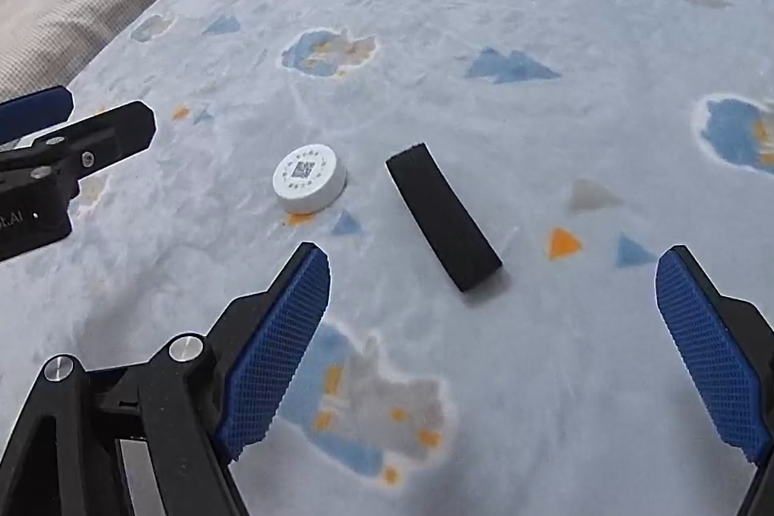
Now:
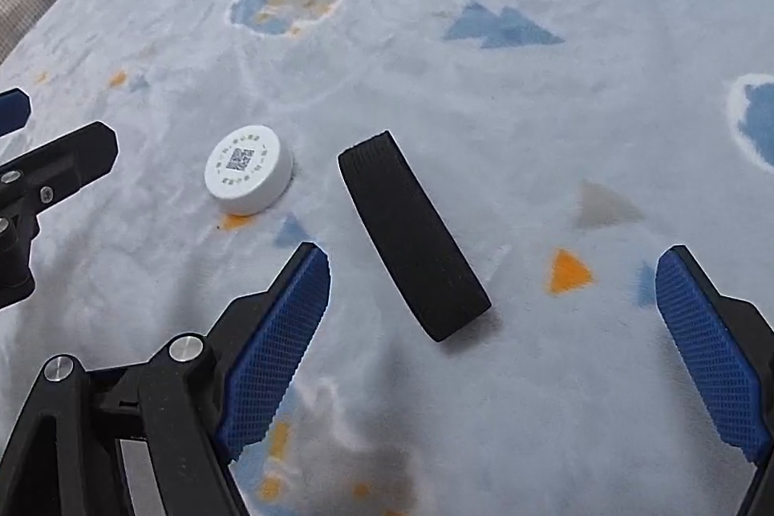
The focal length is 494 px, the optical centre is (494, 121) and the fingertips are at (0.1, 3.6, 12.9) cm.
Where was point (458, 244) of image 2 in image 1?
[479, 226]
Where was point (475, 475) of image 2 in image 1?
[491, 397]
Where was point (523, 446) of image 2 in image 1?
[528, 373]
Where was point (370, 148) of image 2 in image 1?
[410, 156]
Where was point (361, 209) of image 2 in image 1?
[406, 199]
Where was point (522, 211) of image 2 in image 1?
[528, 201]
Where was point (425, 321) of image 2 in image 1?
[456, 281]
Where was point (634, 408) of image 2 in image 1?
[617, 342]
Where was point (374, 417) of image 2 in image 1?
[411, 357]
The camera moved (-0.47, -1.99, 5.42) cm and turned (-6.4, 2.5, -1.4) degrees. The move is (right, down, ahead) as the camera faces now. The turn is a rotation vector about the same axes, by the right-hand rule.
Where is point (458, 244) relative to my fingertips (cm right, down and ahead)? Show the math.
Same point in image 1: (479, 226)
Lens distortion: small
Corrected for the turn = (479, 226) rotated by (6.4, -2.5, 1.4) degrees = (456, 169)
Disparity in y = 169 - 244 = -75 px
Pixels from centre = 169 - 121 = 48 px
Depth = (focal length * move down - pixels from centre * move ahead) / disparity = (494 * (-1.99) - 48 * 5.42) / (-75) = (-983.06 - 260.16) / (-75) = -1243.22 / (-75) = 16.6 cm
Right of the camera = (x - centre x) * depth / focal length = (458 - 494) * 16.6 / 494 = -1.2 cm
Down from the camera = (y - centre y) * depth / focal length = (244 - 121) * 16.6 / 494 = 4.1 cm
Offset = (right, down, depth) - fingertips = (-1.2, 4.1, 16.6) - (0.1, 3.6, 12.9) = (-1.3, 0.5, 3.7) cm
Between the fingers? no
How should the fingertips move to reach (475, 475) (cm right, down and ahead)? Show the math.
Same point in image 1: (491, 397)
Lens distortion: too large to triangulate
Depth: about 11.5 cm
Right of the camera: about -0.5 cm
Down from the camera: about 10.2 cm
Offset = (right, down, depth) - fingertips = (-0.5, 10.2, 11.5) - (0.1, 3.6, 12.9) = (-0.6, 6.6, -1.4) cm
Between the fingers? no
